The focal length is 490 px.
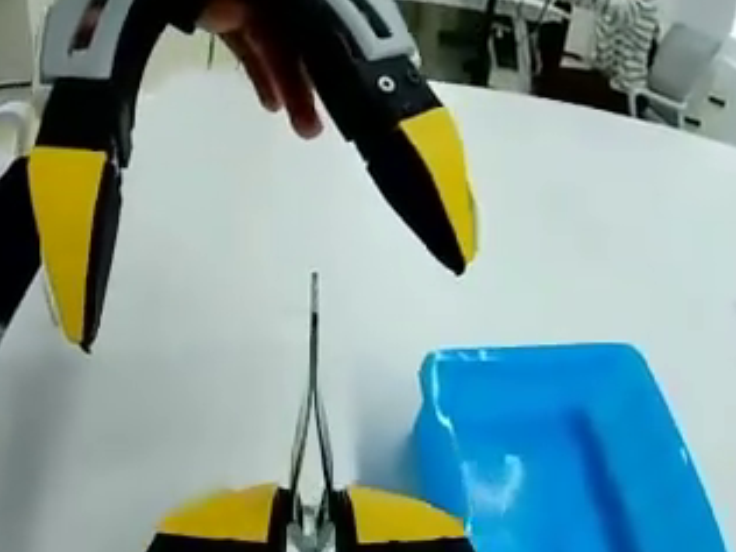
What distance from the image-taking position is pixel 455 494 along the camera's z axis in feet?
0.550

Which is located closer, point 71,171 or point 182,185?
point 71,171

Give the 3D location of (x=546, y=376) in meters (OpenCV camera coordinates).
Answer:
(0.089, 0.050, 0.231)

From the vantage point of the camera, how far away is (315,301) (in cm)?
29.6

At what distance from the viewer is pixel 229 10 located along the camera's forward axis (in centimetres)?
17.1

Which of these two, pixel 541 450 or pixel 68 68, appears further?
pixel 541 450

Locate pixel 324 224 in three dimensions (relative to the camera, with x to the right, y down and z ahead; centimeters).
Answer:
(-3.2, -3.8, 36.6)

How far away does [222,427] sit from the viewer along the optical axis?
226mm

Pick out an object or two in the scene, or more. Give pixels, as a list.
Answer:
- tweezers (310, 373)

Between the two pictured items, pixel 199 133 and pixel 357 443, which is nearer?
pixel 357 443

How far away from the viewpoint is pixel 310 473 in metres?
0.214

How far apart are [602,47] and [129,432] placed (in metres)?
2.275

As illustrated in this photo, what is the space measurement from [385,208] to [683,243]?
12.40 inches

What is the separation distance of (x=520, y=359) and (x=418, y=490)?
0.253 ft

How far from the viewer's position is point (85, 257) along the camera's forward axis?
0.333 feet

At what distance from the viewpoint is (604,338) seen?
311 millimetres

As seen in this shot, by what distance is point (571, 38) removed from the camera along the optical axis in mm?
1965

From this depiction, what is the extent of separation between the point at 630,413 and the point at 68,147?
0.865 ft
